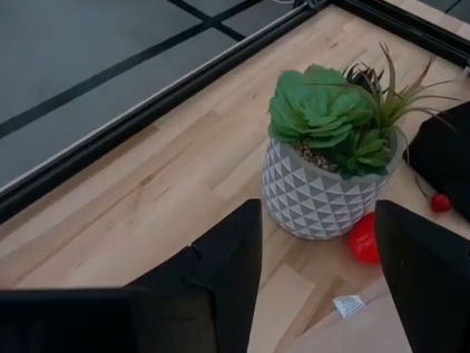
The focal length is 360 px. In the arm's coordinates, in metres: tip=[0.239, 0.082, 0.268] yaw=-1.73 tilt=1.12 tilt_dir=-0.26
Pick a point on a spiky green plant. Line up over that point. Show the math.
Spiky green plant: at (335, 147)
Where the gripper would land: below the image
Error right in the image ≈ 0.060 m
Error up in the image ≈ 0.171 m
Image right, in the arm's axes = (cos(yaw), sin(yaw)) = (cos(-1.73), sin(-1.73)) = (-0.159, -0.987)
Image up, in the arm's axes = (-sin(yaw), cos(yaw)) = (0.987, -0.159)
Move = error right × image right + error up × image up = 0.060 × (-0.159, -0.987) + 0.171 × (0.987, -0.159) = (0.159, -0.086) m
New position = tip + move = (0.239, 0.082) + (0.159, -0.086) = (0.398, -0.004) m
Length of the move = √(0.159² + (-0.086)²) = 0.181 m
Lined up to begin with (within 0.02 m)? 0.181 ≥ 0.02, so no
